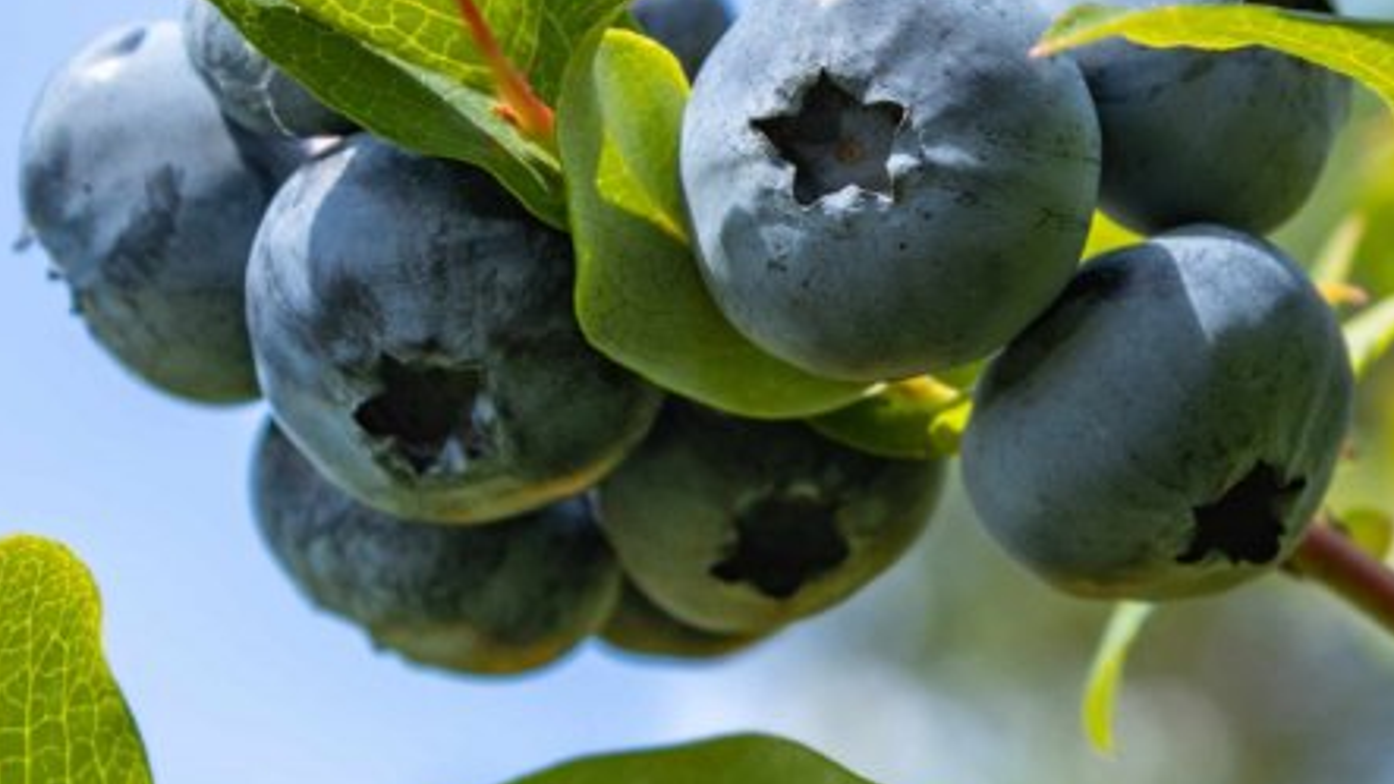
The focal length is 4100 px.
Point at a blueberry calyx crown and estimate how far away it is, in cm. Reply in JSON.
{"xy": [835, 140], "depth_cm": 15.8}
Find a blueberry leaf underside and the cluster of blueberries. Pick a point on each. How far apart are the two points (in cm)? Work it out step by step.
Blueberry leaf underside: pixel (278, 14), depth ~ 16.2 cm
Cluster of blueberries: pixel (797, 247), depth ~ 15.6 cm
Gap across the image ~ 2.3 cm
Depth gap = 16.2 - 15.6 = 0.6 cm
Total distance = sqrt(gap across the image**2 + depth gap**2) = sqrt(2.3**2 + 0.6**2) = 2.4 cm
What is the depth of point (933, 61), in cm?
15.9
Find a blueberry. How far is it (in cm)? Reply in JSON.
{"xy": [885, 165], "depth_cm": 15.8}
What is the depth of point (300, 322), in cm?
16.7
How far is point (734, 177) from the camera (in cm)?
15.6
